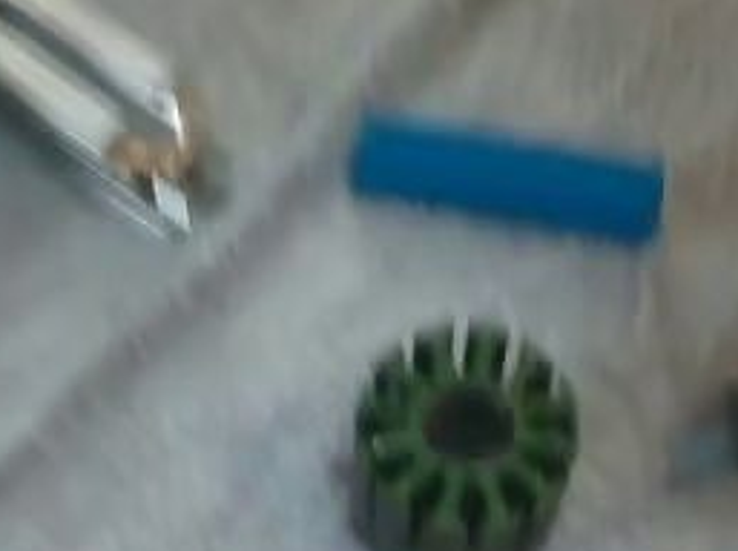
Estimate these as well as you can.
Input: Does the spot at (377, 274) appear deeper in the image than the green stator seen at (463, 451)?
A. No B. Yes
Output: B. Yes
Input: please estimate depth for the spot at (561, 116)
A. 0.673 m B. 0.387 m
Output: B. 0.387 m
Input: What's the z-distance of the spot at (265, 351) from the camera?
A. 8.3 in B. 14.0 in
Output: B. 14.0 in
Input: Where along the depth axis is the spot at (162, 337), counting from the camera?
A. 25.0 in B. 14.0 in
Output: B. 14.0 in
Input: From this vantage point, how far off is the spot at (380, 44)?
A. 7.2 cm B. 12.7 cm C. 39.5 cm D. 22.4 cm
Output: C. 39.5 cm
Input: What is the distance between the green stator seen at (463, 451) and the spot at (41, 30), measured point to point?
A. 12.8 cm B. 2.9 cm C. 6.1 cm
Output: A. 12.8 cm
